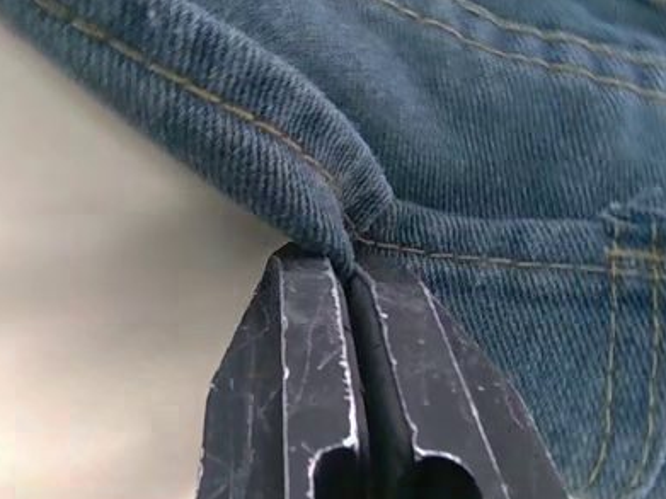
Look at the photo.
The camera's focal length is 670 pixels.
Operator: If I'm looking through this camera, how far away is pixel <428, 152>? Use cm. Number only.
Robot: 10.6
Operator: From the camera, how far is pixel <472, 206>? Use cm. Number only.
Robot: 10.8
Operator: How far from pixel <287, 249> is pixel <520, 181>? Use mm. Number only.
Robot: 44
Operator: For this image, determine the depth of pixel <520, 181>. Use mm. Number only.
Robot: 109
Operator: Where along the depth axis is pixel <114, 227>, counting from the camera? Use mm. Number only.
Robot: 98
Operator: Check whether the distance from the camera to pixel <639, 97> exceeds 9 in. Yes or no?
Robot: No
